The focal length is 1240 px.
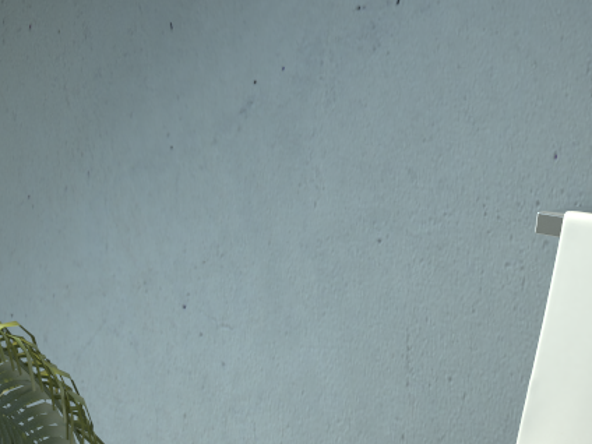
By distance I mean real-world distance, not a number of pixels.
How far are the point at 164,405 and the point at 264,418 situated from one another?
0.22m

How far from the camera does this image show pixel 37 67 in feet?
8.03

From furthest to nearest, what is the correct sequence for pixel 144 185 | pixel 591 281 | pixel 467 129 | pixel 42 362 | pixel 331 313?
pixel 144 185, pixel 331 313, pixel 467 129, pixel 591 281, pixel 42 362

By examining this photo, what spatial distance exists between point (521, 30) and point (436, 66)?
0.15 m

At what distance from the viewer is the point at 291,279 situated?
2172 mm

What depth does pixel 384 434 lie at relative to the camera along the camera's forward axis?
2097 mm

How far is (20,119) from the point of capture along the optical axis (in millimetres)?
2476

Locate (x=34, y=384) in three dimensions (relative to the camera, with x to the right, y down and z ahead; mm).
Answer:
(-308, 192, 1445)

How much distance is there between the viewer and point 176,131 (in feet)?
7.47

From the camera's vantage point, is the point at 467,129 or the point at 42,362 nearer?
the point at 42,362

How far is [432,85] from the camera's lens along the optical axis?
202 centimetres

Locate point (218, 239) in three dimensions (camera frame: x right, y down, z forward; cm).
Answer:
(-14, 3, 224)

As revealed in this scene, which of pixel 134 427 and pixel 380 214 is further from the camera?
pixel 134 427

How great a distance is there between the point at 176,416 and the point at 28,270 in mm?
449

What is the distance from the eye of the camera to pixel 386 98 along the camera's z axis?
2.06 meters

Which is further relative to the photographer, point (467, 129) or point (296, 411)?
point (296, 411)

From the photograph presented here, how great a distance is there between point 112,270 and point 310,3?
2.14 ft

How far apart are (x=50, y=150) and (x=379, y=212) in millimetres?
732

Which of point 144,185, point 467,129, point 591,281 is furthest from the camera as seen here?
point 144,185

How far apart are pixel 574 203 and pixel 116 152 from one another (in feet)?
2.90

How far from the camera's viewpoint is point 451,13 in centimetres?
199

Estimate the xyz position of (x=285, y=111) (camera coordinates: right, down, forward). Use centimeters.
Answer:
(-2, -19, 216)

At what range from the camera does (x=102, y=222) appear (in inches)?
93.7
